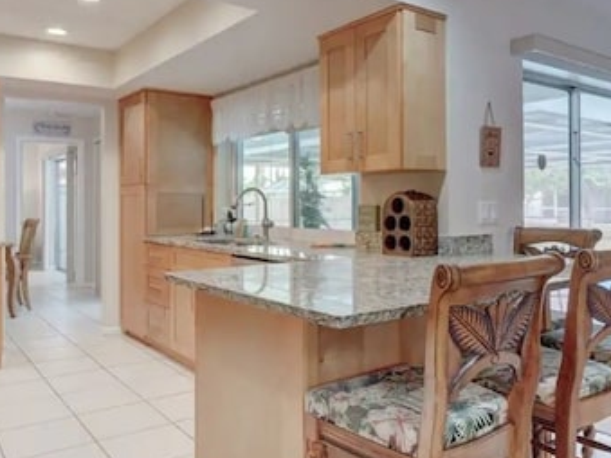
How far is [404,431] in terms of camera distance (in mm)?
1433

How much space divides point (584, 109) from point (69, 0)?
3.81 m

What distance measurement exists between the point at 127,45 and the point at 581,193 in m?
3.76

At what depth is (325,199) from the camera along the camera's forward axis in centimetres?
423

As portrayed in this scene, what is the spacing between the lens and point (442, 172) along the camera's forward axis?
288 centimetres

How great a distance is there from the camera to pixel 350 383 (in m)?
1.74

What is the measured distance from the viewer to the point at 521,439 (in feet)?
4.94

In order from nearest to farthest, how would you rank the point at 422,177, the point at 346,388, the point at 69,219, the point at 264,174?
the point at 346,388 < the point at 422,177 < the point at 264,174 < the point at 69,219

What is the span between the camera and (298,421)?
1.72m

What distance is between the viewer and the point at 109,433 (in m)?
2.95

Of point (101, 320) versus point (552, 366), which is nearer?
point (552, 366)

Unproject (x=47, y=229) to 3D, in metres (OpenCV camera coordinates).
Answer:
(-4.55, 0.00, 9.75)

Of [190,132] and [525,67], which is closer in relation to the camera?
[525,67]

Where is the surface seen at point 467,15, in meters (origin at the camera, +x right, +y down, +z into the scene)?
(0.86, -1.14, 2.92)

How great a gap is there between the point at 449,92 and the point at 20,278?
5.41 metres

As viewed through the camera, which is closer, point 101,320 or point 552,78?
point 552,78

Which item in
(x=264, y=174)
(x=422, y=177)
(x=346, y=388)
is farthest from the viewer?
(x=264, y=174)

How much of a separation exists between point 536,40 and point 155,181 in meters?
3.13

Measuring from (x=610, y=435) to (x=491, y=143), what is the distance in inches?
63.9

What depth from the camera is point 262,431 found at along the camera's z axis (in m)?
1.88

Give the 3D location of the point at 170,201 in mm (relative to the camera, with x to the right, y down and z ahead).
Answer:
(-1196, -256, 4890)

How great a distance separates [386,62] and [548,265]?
1621 millimetres

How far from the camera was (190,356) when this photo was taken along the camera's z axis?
401cm
